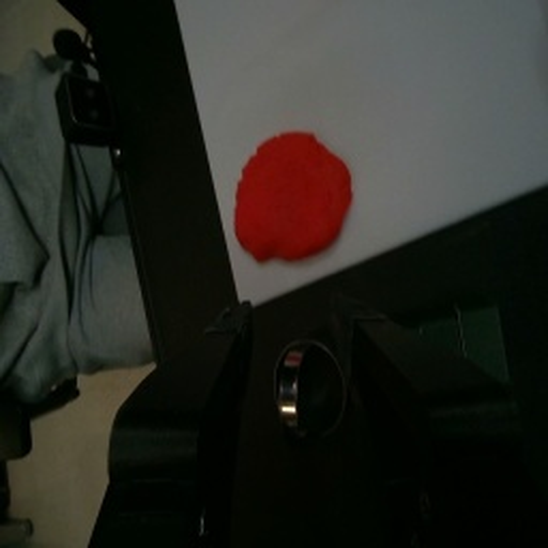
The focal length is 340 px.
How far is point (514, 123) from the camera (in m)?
0.21
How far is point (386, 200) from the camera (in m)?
0.25
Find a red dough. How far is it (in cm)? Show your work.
Location: (294, 198)
Opposite edges: (236, 196), (349, 196)
Size in the image = 349 - 236 = 113 px
Physical size: about 9.3 cm
Depth = focal length * physical size / size in the image = 340 * 9.3 / 113 = 28.0 cm
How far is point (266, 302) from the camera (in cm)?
28.5
